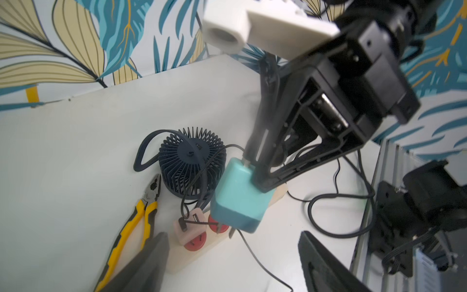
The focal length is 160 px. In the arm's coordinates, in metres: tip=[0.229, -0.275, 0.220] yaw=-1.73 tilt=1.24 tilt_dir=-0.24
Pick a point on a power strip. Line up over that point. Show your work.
Power strip: at (182, 257)
Where the gripper would land: (203, 282)
Gap right in the image ~ -0.035 m
Gap up in the image ~ 0.024 m
Image right, in the arm's axes = (cos(yaw), sin(yaw)) = (cos(-1.73), sin(-1.73)) = (-0.159, -0.987)
Image up, in the arm's axes = (-sin(yaw), cos(yaw)) = (0.987, -0.159)
Move = gap right * image right + gap up * image up = -0.035 * (-0.159, -0.987) + 0.024 * (0.987, -0.159) = (0.029, 0.031) m
Goal = tip + move = (0.229, -0.275) + (0.029, 0.031) = (0.258, -0.244) m
Distance to move = sqrt(0.029**2 + 0.031**2) = 0.042 m
Lined up before the move (within 0.02 m)? 0.042 >= 0.02, so no
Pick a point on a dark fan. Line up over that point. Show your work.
Dark fan: at (179, 162)
Where the gripper would land: (203, 282)
Gap right in the image ~ -0.067 m
Gap up in the image ~ 0.152 m
Image right, in the arm's axes = (cos(yaw), sin(yaw)) = (cos(-1.73), sin(-1.73)) = (-0.159, -0.987)
Image up, in the arm's axes = (-sin(yaw), cos(yaw)) = (0.987, -0.159)
Move = gap right * image right + gap up * image up = -0.067 * (-0.159, -0.987) + 0.152 * (0.987, -0.159) = (0.161, 0.042) m
Goal = tip + move = (0.229, -0.275) + (0.161, 0.042) = (0.390, -0.233) m
Distance to move = sqrt(0.161**2 + 0.042**2) = 0.166 m
Lined up before the move (within 0.02 m)? 0.166 >= 0.02, so no
